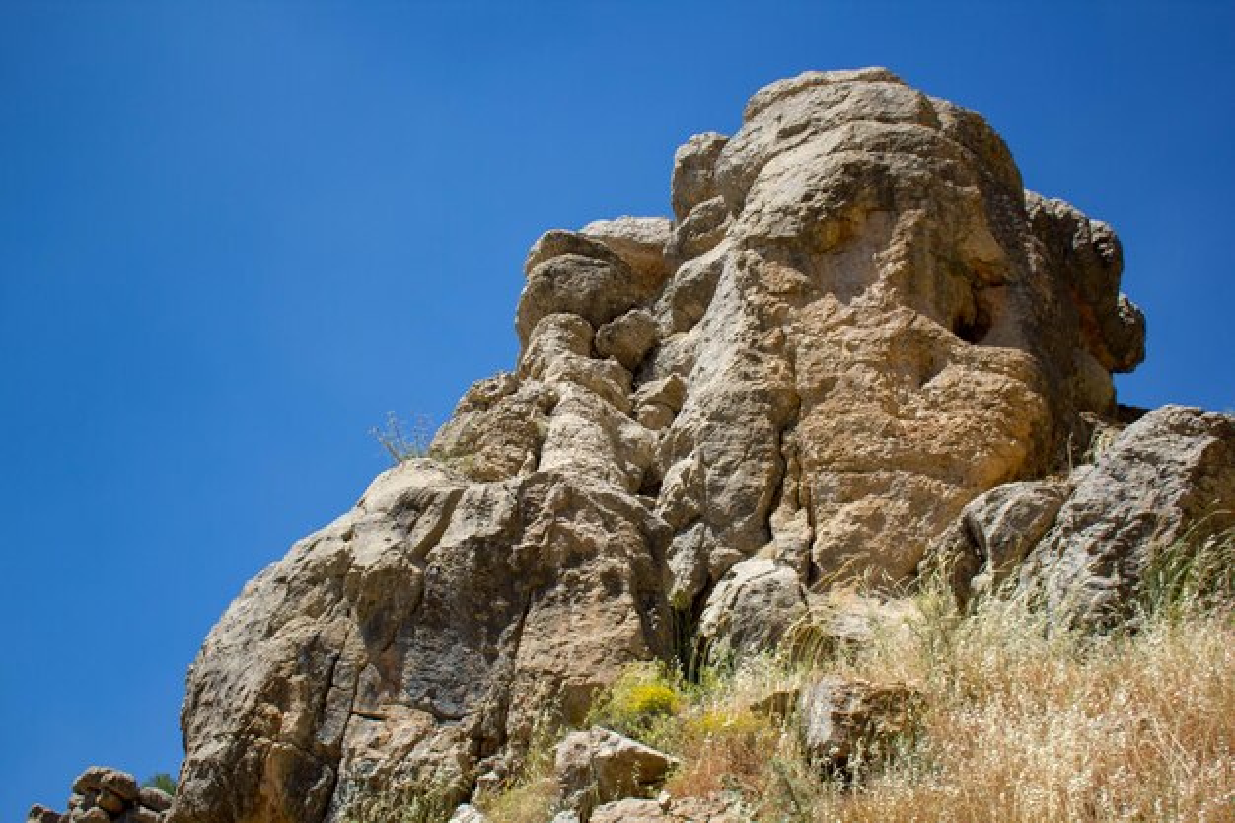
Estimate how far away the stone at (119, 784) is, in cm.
1125.0
